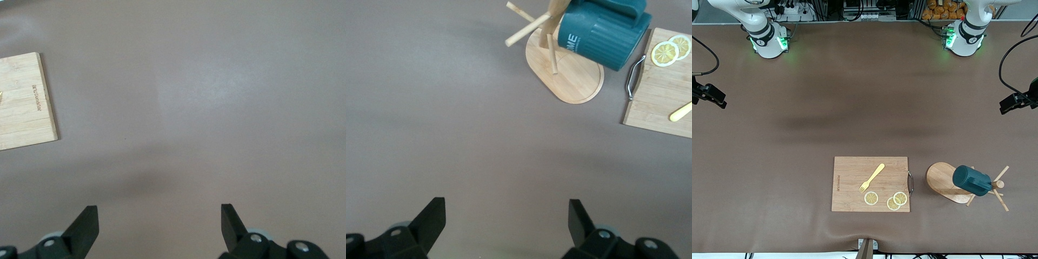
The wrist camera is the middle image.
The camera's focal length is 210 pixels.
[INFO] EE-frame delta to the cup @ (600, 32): Right by 110 mm, then up by 178 mm, then forward by 114 mm
